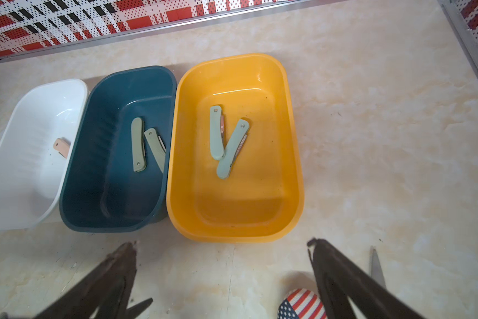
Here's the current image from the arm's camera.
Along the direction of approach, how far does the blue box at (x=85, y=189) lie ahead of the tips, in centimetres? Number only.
18
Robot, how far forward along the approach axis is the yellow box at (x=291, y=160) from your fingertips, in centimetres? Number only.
14
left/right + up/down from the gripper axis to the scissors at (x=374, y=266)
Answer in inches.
right by 7; down by 5
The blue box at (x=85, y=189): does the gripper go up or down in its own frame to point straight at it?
down
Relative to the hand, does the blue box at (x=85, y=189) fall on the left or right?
left
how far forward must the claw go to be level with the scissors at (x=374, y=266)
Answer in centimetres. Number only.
8
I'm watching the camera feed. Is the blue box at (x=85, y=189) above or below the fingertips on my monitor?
above
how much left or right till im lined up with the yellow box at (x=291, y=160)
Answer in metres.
right by 0.09
